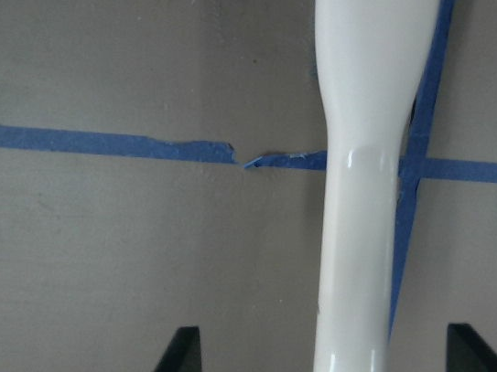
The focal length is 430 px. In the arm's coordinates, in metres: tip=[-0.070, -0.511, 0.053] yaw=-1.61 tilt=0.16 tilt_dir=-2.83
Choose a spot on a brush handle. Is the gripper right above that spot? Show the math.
Brush handle: pixel (376, 8)
Going straight down, the gripper lands at: (321, 337)
Gap right in the picture ≈ 0.016 m
Gap up in the picture ≈ 0.116 m
Picture right, in the arm's axes = (cos(yaw), sin(yaw)) = (cos(-1.61), sin(-1.61)) = (-0.039, -0.999)
Picture up, in the arm's axes = (-sin(yaw), cos(yaw)) = (0.999, -0.039)
Move = gap right × picture right + gap up × picture up = 0.016 × (-0.039, -0.999) + 0.116 × (0.999, -0.039) = (0.115, -0.021) m
Goal = tip + move = (-0.070, -0.511) + (0.115, -0.021) = (0.045, -0.532) m
Length of the move = √(0.115² + (-0.021)²) = 0.117 m
Lined up (within 0.02 m)? 0.117 ≥ 0.02, so no
